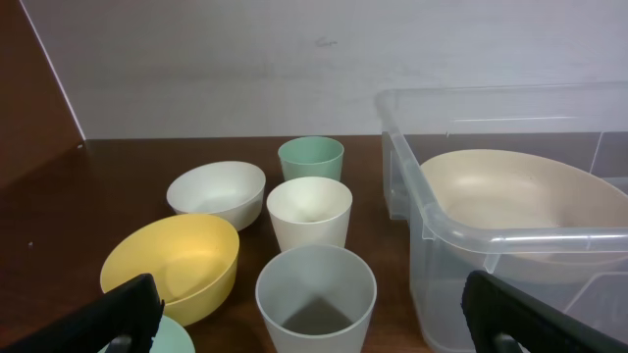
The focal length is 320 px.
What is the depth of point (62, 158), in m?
0.61
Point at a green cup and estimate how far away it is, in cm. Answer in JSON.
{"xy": [310, 155], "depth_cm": 41.0}
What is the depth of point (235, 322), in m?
0.28
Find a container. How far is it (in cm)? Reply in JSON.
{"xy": [559, 123], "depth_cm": 39.4}
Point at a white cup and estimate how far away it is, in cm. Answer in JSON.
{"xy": [308, 202], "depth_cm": 33.1}
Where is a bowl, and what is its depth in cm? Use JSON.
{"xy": [182, 249], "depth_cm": 34.2}
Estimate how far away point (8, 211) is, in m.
0.46
